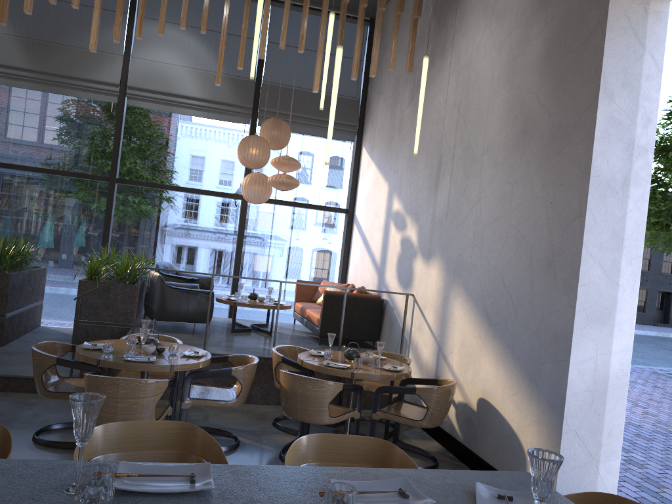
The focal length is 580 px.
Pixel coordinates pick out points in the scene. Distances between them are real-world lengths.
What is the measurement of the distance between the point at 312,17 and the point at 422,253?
203 inches

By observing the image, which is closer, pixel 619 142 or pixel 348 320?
pixel 619 142

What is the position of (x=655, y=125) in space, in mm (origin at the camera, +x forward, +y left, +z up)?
(4152, -2283, 906)

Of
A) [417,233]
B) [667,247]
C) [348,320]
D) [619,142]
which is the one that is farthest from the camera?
[667,247]

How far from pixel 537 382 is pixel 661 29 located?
106 inches

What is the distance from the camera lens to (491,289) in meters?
5.18

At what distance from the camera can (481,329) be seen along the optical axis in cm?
527

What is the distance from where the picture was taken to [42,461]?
1551 mm

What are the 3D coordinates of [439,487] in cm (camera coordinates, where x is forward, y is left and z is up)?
(168, -30, -68)

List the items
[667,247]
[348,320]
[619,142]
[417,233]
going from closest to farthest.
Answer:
1. [619,142]
2. [417,233]
3. [348,320]
4. [667,247]

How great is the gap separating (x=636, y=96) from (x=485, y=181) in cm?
162

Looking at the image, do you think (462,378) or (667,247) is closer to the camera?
(462,378)

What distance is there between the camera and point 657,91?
4.15 m

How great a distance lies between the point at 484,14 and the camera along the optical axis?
5928 millimetres

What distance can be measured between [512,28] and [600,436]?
11.7 feet

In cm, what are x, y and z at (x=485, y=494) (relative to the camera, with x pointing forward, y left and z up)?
(164, -42, -68)

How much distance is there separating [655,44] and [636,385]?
871cm

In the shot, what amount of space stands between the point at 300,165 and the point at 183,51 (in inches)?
108

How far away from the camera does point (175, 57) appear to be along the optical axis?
9.28 meters

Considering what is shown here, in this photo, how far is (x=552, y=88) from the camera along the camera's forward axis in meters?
4.59

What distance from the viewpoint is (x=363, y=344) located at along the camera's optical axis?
27.0 feet

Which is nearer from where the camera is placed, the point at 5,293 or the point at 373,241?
the point at 5,293

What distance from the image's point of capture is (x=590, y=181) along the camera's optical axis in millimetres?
4035
